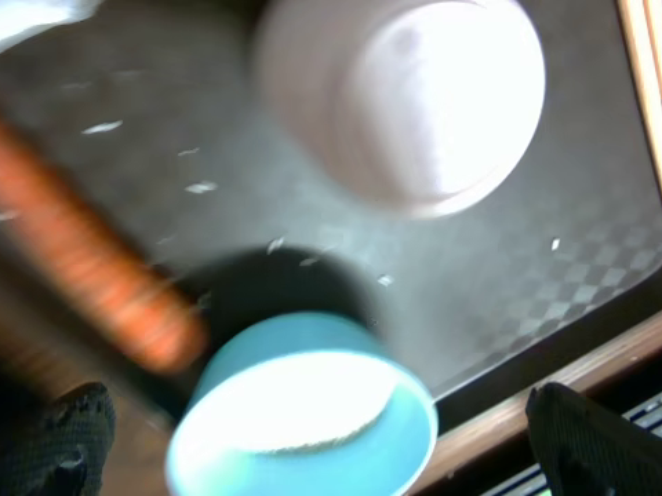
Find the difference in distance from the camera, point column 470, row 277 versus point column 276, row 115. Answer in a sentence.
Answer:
The front-to-back separation from point column 276, row 115 back to point column 470, row 277 is 5.5 cm.
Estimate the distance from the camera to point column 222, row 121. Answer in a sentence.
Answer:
The depth at point column 222, row 121 is 17.1 cm.
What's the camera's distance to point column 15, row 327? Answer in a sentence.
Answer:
Seen from the camera, point column 15, row 327 lies at a depth of 19.5 cm.
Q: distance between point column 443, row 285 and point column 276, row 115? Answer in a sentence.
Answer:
Point column 443, row 285 and point column 276, row 115 sit about 11.8 cm from each other.
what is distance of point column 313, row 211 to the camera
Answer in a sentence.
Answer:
Looking through the camera, point column 313, row 211 is about 19.5 cm away.
